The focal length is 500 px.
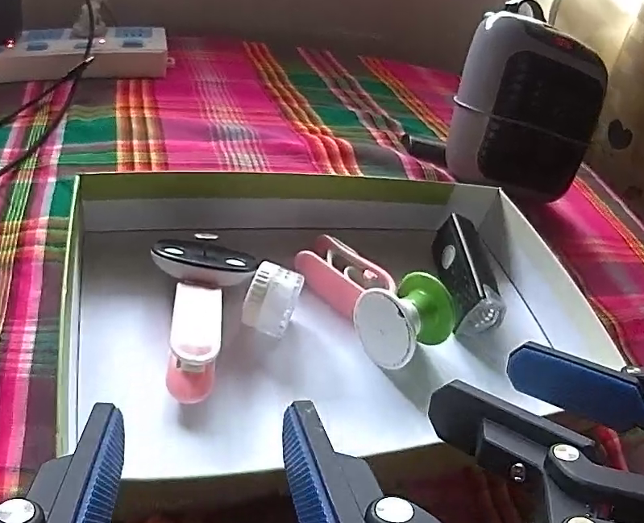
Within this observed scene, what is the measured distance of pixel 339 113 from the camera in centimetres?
40.4

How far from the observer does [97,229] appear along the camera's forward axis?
222 millimetres

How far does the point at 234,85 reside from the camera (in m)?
0.40

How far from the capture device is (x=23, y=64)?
0.33 meters

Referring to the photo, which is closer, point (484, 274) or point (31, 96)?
point (484, 274)

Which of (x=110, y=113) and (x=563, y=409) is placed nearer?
(x=563, y=409)

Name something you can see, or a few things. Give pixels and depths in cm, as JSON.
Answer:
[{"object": "tray", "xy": [553, 271], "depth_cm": 25.2}]

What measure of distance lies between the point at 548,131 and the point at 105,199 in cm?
29.4

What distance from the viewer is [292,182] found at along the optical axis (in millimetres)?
243

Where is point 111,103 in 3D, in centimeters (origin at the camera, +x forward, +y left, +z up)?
(33.0, 15.0, 11.9)

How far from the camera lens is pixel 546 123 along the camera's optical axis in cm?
32.1

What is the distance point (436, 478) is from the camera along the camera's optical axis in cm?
17.6

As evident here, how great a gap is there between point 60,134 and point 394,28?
1.550 ft

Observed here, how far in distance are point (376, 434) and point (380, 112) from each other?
12.57 inches

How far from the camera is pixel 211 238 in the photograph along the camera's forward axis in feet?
0.73

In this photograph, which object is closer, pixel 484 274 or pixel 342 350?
pixel 342 350

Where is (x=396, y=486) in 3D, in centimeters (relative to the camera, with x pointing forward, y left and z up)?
(16.7, -3.1, -8.0)
